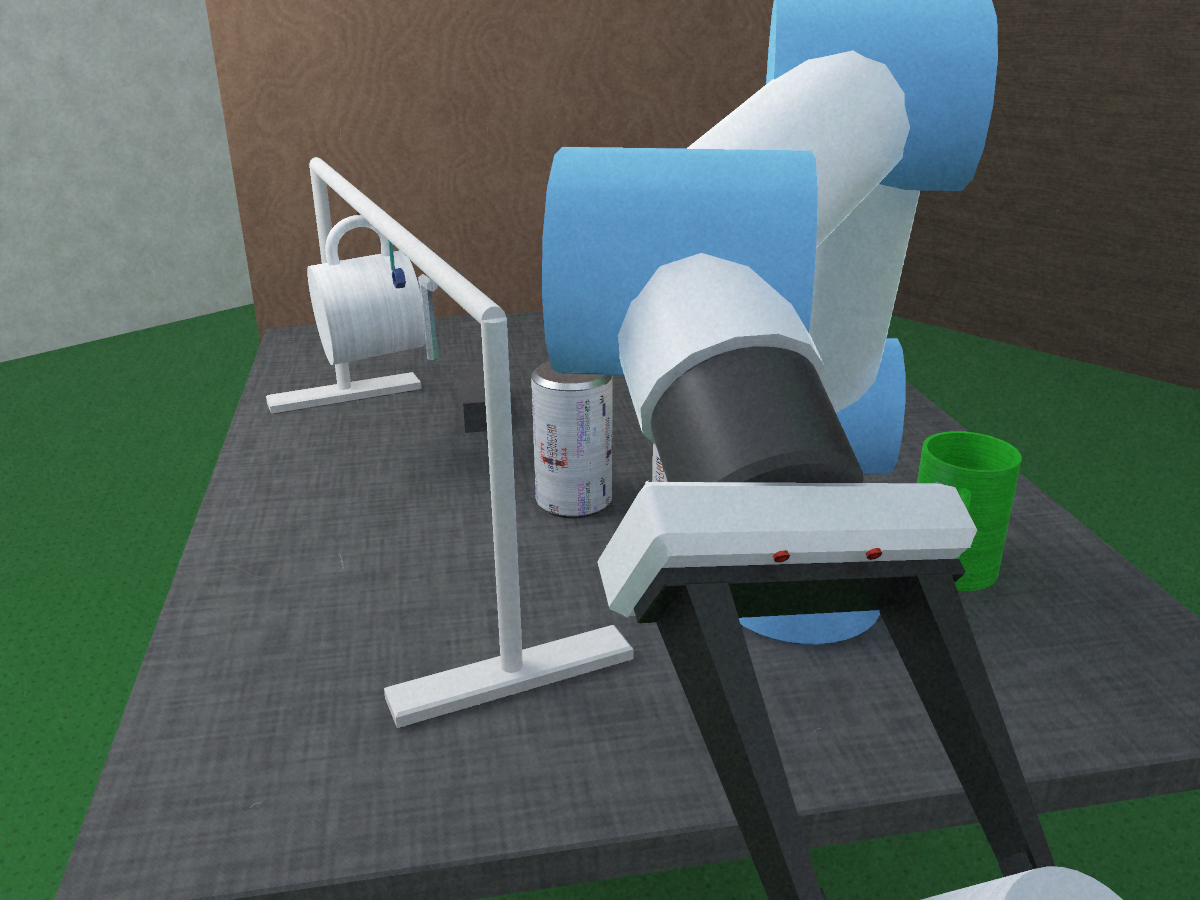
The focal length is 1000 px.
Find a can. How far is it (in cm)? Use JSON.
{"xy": [572, 441], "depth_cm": 80.3}
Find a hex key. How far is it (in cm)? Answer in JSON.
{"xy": [428, 316], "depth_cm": 67.1}
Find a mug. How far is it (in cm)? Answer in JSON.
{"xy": [364, 301], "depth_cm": 82.1}
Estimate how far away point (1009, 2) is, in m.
2.790
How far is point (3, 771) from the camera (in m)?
1.460
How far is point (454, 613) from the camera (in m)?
0.716
